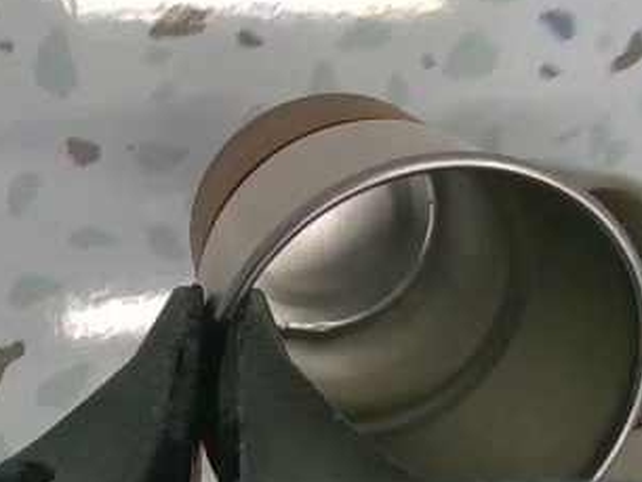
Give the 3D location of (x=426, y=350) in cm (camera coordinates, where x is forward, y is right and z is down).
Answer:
(19.1, 2.4, 2.4)

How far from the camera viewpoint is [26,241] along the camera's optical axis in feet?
0.85

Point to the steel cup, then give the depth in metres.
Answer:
(426,283), 0.197 metres

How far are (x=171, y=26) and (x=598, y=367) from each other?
16.7cm

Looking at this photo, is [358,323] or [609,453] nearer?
[609,453]

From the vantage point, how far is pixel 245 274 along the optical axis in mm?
126

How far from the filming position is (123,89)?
257mm

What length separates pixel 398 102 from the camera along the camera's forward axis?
290 millimetres

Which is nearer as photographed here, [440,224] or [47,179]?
[440,224]

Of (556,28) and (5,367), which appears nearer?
(5,367)

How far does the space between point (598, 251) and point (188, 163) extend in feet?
0.51

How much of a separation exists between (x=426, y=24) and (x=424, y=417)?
0.15m

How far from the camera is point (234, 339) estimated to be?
0.376 ft

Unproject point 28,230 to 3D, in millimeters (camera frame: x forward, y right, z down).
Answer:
(258, -94, -3)

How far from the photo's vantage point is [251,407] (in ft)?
0.30

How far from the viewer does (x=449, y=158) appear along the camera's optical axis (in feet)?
0.42

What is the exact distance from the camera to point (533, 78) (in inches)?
12.10

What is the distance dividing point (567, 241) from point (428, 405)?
0.163 feet
